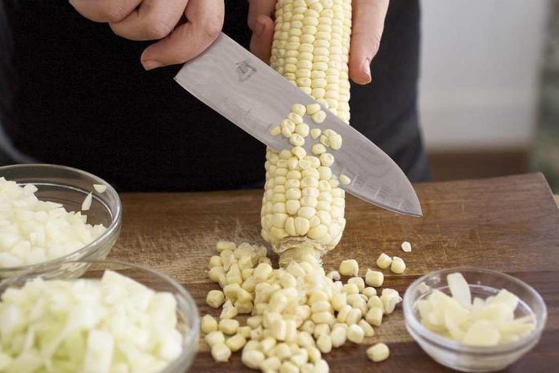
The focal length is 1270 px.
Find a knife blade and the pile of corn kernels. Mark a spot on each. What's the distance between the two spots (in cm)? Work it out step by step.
Knife blade: at (273, 102), depth ≈ 73.7 cm
Pile of corn kernels: at (292, 311), depth ≈ 67.9 cm
Difference in the image plane ≈ 11.6 cm
Depth difference = 73.7 - 67.9 = 5.8 cm
Distance = √(difference in the image plane² + depth difference²) = √(11.6² + 5.8²) = 13.0 cm
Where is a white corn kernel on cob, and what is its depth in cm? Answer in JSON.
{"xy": [318, 77], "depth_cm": 74.2}
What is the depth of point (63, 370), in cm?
59.0
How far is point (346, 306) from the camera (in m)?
0.686
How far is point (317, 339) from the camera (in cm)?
67.2
